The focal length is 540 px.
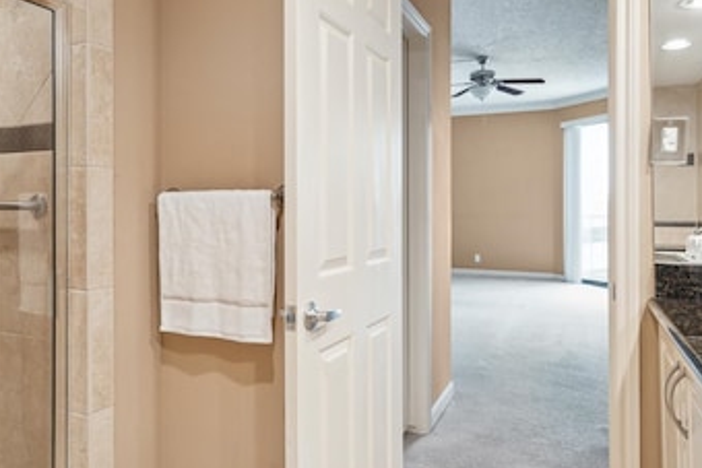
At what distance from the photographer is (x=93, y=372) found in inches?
60.0

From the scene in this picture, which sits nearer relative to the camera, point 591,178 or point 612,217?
point 612,217

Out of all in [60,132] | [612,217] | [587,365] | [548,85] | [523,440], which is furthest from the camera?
[548,85]

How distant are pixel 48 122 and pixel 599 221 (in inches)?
337

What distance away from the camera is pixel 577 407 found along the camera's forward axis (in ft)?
11.3

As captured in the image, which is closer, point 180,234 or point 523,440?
point 180,234

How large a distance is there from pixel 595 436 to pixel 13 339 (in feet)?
9.40

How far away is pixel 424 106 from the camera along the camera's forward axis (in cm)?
301

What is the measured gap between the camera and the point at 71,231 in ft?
5.02

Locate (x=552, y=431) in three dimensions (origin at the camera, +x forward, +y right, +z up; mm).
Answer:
(3068, 1116, -1100)

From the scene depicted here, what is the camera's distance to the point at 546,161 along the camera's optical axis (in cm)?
887

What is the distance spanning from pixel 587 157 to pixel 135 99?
323 inches

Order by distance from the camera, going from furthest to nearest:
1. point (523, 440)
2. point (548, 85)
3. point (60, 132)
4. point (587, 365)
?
point (548, 85)
point (587, 365)
point (523, 440)
point (60, 132)

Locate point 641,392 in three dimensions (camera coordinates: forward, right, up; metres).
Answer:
(1.78, 0.93, -0.51)

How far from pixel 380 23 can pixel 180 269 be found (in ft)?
3.40

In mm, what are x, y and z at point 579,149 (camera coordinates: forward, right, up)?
(8556, 3569, 1341)

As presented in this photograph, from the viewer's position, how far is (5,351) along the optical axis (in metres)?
1.83

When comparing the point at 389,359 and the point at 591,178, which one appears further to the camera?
the point at 591,178

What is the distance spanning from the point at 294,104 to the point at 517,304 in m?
6.28

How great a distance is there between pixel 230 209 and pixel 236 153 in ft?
0.65

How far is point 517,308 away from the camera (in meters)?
6.71

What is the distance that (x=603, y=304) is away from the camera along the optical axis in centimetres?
684

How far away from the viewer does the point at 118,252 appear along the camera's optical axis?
1615 millimetres
